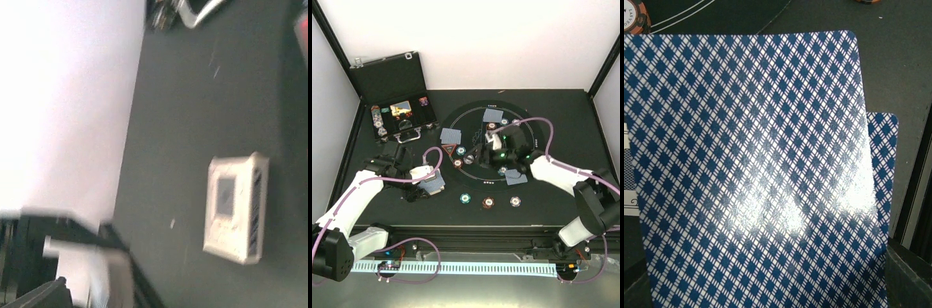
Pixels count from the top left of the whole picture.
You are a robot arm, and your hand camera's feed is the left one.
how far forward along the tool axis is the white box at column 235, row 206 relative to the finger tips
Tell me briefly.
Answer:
Approx. 0.174m.
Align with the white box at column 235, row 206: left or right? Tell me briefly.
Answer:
Looks like right.
